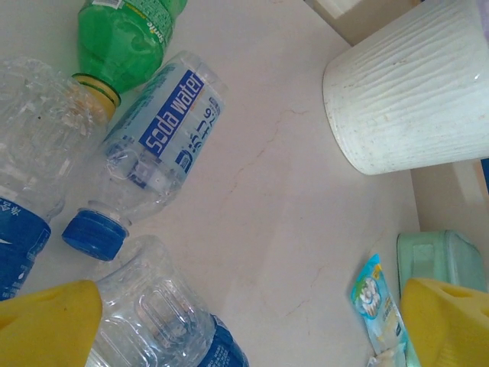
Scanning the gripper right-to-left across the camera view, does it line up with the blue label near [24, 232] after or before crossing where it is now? After
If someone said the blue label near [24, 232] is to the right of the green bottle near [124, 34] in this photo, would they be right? No
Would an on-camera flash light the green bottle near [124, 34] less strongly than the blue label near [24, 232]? Yes
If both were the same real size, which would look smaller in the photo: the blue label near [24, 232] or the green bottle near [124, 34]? The green bottle
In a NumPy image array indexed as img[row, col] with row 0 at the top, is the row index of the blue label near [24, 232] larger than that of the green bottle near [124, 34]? Yes
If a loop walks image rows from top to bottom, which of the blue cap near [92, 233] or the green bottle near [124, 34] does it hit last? The blue cap
